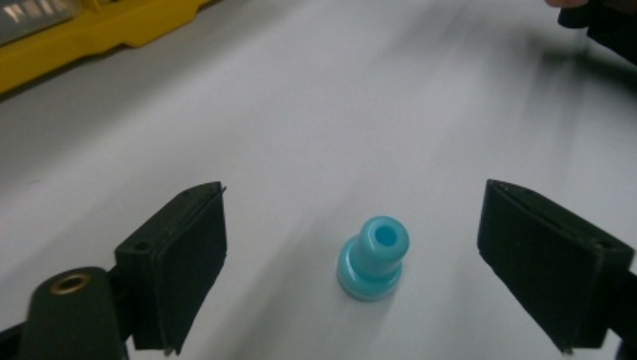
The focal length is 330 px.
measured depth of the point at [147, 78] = 8.0 inches
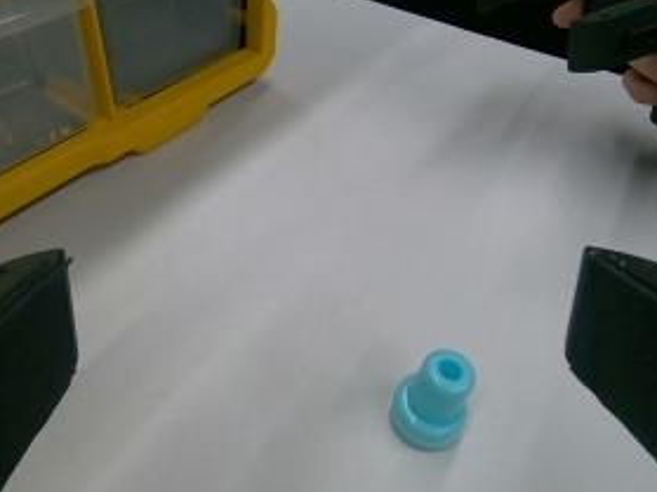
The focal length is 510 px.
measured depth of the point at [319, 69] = 15.2 inches
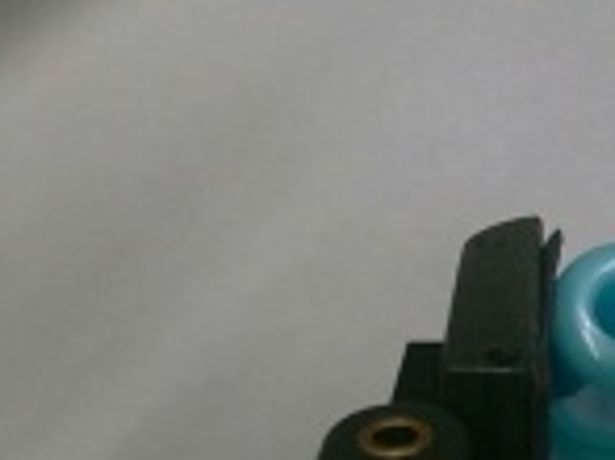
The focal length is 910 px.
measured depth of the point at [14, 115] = 8.0 inches
